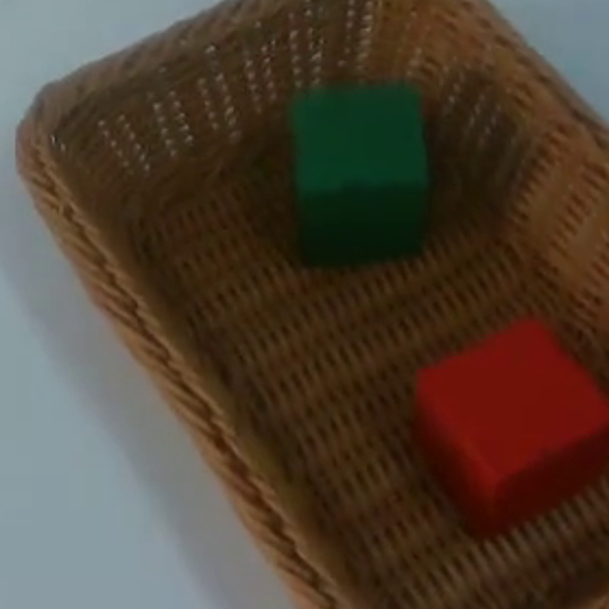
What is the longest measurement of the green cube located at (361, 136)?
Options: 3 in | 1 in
3 in
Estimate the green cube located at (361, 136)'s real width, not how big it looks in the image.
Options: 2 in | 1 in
2 in
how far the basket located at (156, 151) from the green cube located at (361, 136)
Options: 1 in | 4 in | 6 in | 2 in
4 in
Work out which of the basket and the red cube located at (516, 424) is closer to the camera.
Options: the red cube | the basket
the red cube
